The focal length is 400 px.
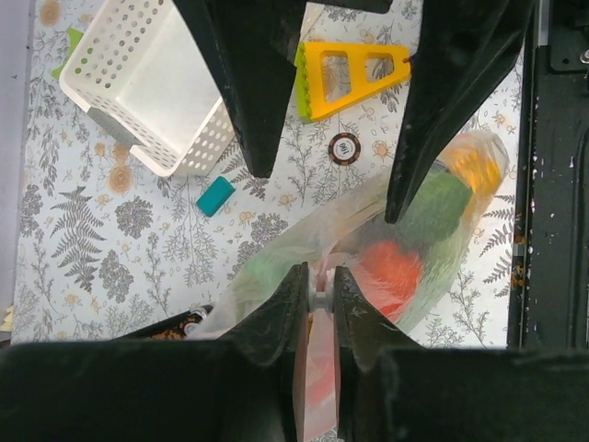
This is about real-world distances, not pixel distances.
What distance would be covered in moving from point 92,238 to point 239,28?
1.777 ft

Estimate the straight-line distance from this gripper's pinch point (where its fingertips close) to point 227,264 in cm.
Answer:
39.0

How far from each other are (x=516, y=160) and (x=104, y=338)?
1.936 ft

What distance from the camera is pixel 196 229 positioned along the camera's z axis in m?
0.541

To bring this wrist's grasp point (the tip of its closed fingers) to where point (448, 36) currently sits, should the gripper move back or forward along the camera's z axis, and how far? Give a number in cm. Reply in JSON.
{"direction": "back", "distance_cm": 5.4}

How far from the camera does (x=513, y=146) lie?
418mm

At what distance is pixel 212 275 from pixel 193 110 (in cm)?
22.4

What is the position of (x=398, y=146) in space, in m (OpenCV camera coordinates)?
(0.034, -0.024, 0.127)

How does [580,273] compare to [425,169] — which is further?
[580,273]

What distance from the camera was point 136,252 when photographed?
0.571 metres

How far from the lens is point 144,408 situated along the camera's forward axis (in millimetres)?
31

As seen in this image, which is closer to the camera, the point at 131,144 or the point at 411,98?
the point at 411,98

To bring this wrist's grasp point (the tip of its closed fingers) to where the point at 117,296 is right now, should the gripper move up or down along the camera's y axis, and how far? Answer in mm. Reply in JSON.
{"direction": "down", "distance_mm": 86}

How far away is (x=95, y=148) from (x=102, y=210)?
9.2 cm

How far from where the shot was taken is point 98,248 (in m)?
0.593

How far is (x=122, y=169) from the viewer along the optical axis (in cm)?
58.4

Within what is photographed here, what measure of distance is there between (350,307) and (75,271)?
60.6 cm

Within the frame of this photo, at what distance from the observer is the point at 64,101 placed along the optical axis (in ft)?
2.042

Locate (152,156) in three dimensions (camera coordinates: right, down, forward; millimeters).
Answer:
(-166, -76, 480)

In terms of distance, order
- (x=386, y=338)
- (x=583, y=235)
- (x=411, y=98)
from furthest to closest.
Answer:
(x=583, y=235) → (x=411, y=98) → (x=386, y=338)

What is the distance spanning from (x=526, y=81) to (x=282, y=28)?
1.232 feet

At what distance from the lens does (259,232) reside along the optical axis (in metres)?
0.512

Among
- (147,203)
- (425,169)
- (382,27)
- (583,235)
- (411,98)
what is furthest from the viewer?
(147,203)

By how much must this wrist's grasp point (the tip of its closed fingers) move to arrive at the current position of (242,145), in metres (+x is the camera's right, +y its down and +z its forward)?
(-0.031, -0.051, 0.016)

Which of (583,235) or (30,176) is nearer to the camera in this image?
(583,235)

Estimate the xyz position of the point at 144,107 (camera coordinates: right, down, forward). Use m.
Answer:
(-0.208, -0.159, 0.573)

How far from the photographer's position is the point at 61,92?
62.6 centimetres
